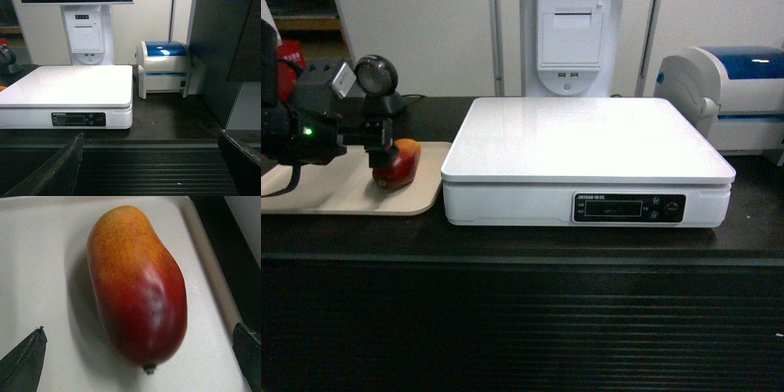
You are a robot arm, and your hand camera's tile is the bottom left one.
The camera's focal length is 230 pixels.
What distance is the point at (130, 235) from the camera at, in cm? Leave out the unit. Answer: 14.2
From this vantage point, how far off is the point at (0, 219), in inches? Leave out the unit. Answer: 7.8
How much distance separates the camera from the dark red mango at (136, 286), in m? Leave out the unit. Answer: 0.125
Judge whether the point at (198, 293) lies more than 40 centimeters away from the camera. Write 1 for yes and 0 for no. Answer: 0
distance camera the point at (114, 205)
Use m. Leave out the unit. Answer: 0.213
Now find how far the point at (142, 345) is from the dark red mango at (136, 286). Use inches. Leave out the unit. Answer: 1.2
